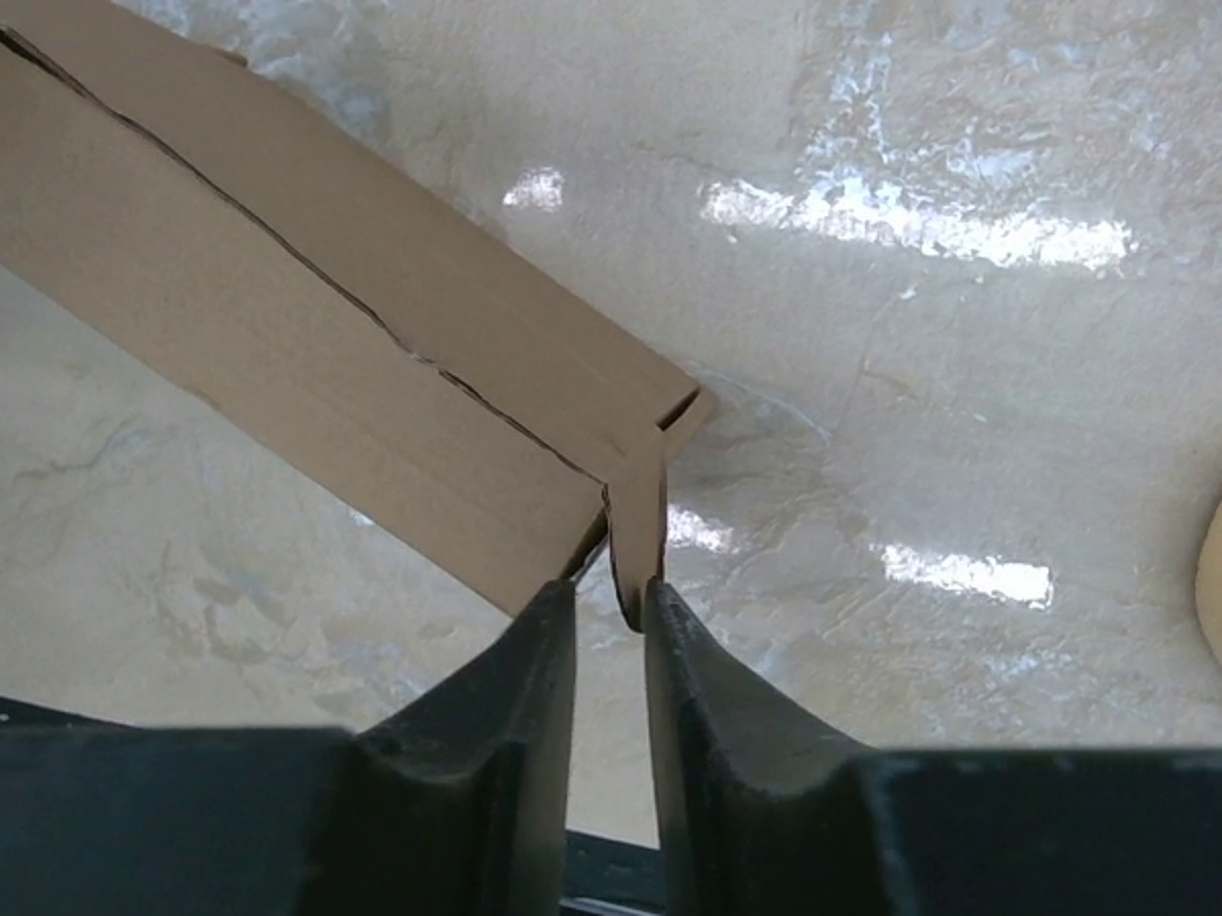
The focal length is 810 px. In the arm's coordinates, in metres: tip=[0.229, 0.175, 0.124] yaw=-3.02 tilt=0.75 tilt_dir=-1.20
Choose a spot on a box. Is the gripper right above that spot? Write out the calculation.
Box: pixel (184, 205)
Going straight down, the gripper lands at: (690, 503)
Offset right in the picture ~ -0.095 m
Offset up in the picture ~ 0.077 m
Picture right, in the arm's axes = (cos(yaw), sin(yaw)) = (cos(-3.02), sin(-3.02)) = (-0.993, -0.121)
Picture up, in the arm's axes = (-sin(yaw), cos(yaw)) = (0.121, -0.993)
Move = offset right * picture right + offset up * picture up = -0.095 * (-0.993, -0.121) + 0.077 * (0.121, -0.993) = (0.104, -0.065) m
Goal = tip + move = (0.229, 0.175) + (0.104, -0.065) = (0.333, 0.110) m
Distance to move = sqrt(0.104**2 + (-0.065)**2) = 0.123 m
Lined up (within 0.02 m)? 0.123 >= 0.02, so no
